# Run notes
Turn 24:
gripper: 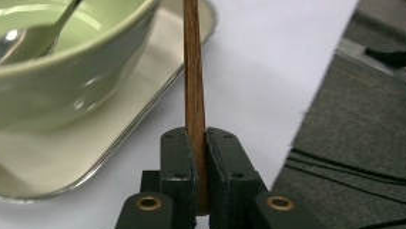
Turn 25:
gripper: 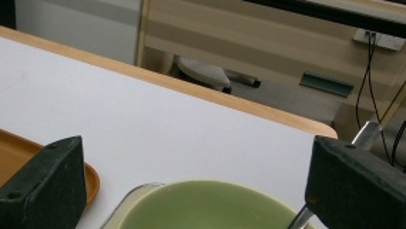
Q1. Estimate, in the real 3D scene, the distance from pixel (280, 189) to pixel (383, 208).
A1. 24.9 cm

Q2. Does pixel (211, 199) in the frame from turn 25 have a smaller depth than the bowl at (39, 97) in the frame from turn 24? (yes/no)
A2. no

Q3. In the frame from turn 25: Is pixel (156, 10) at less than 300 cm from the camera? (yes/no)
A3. yes

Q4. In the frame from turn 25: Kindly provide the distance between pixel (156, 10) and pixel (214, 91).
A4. 105.2 cm

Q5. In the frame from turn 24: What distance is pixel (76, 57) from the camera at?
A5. 7.9 cm

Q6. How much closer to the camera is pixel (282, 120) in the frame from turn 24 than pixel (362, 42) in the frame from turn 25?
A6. 110.7 cm

